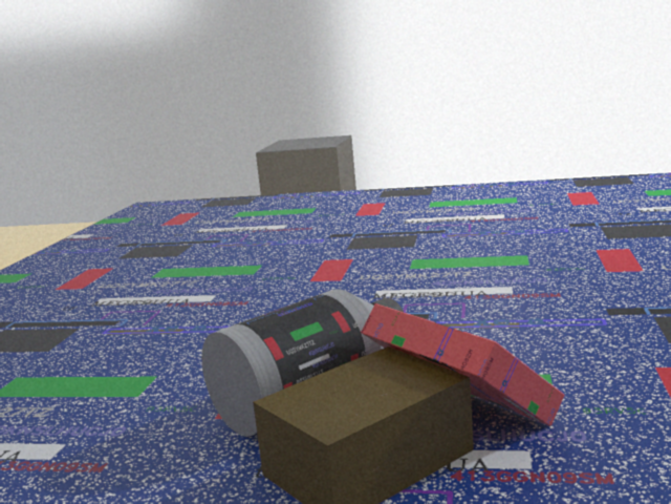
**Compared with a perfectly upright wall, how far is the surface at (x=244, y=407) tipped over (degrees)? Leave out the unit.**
0

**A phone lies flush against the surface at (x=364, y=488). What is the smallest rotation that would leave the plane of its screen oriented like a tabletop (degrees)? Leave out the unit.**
90

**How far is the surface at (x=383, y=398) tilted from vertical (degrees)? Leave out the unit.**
90

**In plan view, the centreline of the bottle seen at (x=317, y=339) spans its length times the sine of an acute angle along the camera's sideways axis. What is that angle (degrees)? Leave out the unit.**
51

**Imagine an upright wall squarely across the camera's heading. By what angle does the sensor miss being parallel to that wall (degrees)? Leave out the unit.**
15

